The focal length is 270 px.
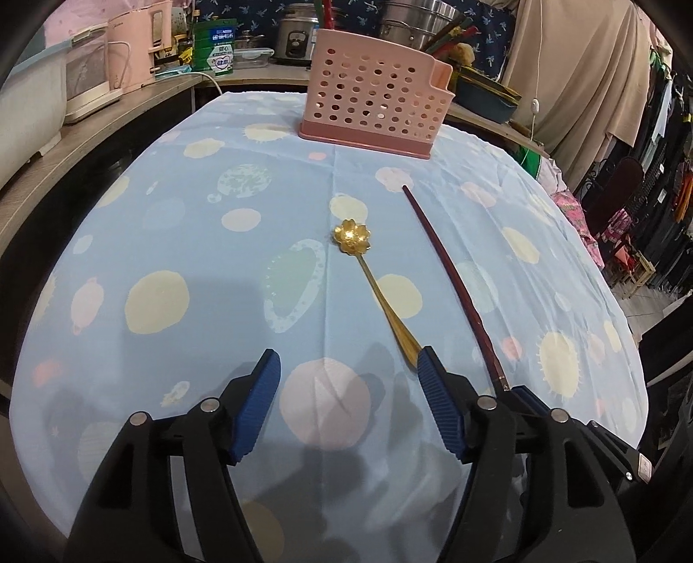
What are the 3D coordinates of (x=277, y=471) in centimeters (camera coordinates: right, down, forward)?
(-3.2, 8.7, 9.6)

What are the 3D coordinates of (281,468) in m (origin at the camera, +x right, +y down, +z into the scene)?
(-0.030, 0.087, 0.098)

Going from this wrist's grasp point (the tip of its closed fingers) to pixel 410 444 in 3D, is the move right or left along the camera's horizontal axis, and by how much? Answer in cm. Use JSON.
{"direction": "right", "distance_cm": 3.2}

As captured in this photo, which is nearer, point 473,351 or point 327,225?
point 473,351

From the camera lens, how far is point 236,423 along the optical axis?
0.07 meters

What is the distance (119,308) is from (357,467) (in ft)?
0.55

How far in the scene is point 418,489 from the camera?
9.9cm

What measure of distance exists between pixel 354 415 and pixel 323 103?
0.31 m

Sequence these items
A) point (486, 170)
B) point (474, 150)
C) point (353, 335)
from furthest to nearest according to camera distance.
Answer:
point (474, 150) → point (486, 170) → point (353, 335)

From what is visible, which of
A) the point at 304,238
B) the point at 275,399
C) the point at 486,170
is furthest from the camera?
the point at 486,170

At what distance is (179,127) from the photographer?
0.28m

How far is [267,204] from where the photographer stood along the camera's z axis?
0.666 ft

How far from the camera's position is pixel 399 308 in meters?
0.17

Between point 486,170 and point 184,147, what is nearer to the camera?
point 184,147

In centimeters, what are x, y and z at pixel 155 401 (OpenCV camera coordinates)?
(-9.8, 6.2, 10.0)

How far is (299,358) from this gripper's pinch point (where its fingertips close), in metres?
0.03

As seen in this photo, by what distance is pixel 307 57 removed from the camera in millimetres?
661

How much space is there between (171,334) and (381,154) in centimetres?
29.1

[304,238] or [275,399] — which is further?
[304,238]

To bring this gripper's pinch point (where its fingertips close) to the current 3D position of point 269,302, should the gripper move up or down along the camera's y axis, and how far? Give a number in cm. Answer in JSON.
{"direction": "up", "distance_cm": 2.2}

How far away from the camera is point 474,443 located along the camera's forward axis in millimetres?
61

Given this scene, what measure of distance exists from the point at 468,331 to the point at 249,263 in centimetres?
15.2

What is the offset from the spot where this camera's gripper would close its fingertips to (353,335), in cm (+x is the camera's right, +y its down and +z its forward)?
(0.4, -0.4, 1.9)

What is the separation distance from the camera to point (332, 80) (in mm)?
241

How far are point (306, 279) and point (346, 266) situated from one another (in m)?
0.03

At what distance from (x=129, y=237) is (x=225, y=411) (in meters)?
0.17

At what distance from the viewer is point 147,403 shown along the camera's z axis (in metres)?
0.10
